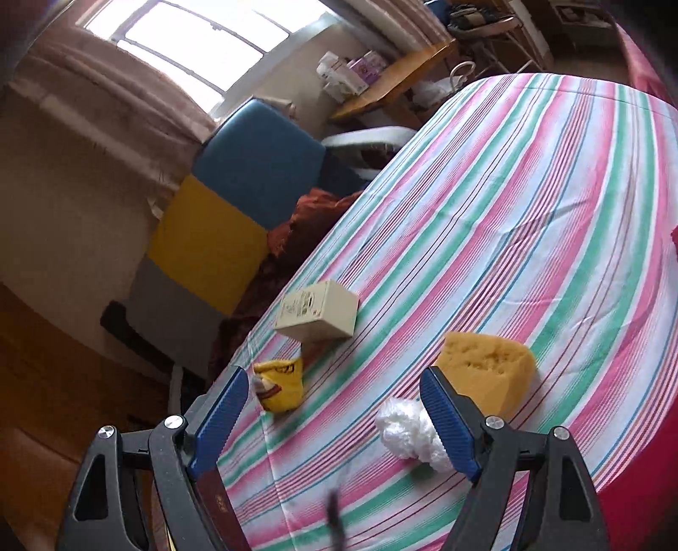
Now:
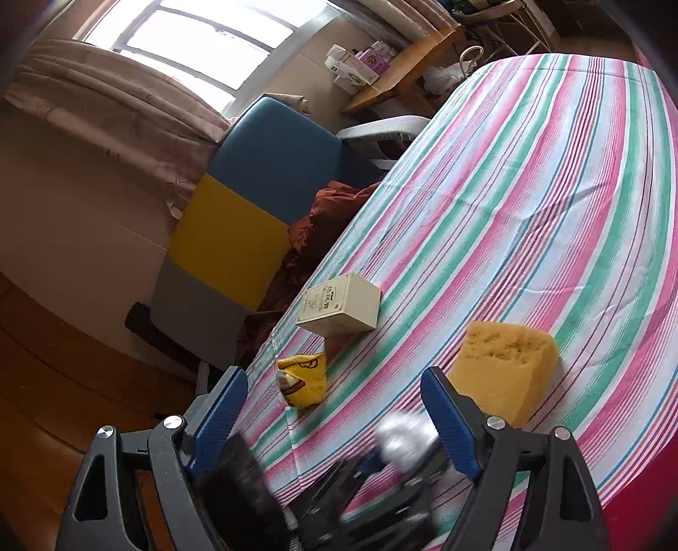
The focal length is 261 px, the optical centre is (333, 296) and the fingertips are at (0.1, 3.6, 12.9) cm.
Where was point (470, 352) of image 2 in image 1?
[447, 361]
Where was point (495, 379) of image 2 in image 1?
[472, 388]
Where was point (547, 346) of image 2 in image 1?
[524, 356]
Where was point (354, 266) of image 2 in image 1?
[332, 273]
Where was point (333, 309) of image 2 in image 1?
[311, 315]
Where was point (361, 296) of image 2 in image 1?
[339, 303]
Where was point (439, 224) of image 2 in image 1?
[420, 235]
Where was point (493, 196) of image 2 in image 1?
[474, 210]
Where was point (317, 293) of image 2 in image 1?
[295, 298]
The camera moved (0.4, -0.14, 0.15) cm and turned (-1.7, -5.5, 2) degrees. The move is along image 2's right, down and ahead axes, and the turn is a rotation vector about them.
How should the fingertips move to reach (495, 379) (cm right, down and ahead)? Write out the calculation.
In image 1: (472, 388)
Lens distortion: too large to triangulate
Depth by eye ≈ 13.1 cm
Right of the camera ≈ 9.9 cm
Down from the camera ≈ 5.1 cm
From the fingertips = (right, down, depth) - fingertips = (9.9, 5.1, 13.1) - (0.1, 3.6, 12.9) = (9.8, 1.5, 0.2) cm
Would closing now pinch that exact spot? no
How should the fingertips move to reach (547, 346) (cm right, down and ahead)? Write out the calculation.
In image 1: (524, 356)
Lens distortion: too large to triangulate
Depth by eye ≈ 11.3 cm
Right of the camera ≈ 12.6 cm
Down from the camera ≈ 2.9 cm
From the fingertips = (right, down, depth) - fingertips = (12.6, 2.9, 11.3) - (0.1, 3.6, 12.9) = (12.5, -0.7, -1.6) cm
Would closing now pinch that exact spot? no
